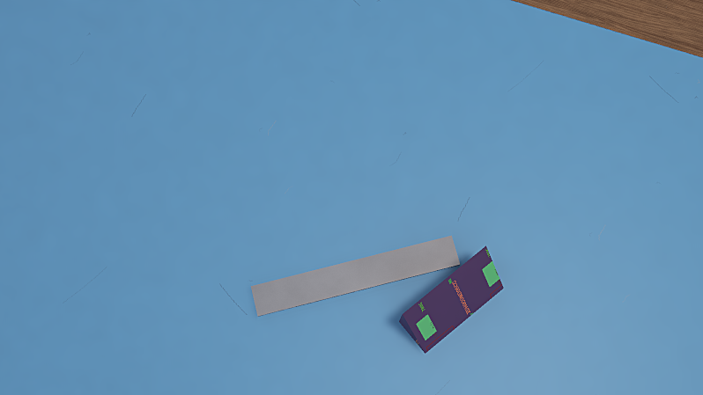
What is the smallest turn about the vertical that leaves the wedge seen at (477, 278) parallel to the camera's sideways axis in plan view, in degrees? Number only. 39
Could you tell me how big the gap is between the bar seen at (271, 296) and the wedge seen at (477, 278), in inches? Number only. 0.2
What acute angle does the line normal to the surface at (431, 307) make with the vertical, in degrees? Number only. 54
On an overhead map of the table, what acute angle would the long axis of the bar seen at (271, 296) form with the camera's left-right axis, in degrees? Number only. 14
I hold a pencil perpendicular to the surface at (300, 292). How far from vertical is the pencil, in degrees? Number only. 0
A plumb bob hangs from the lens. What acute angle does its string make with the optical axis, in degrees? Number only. 16
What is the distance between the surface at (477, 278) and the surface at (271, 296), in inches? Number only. 8.2
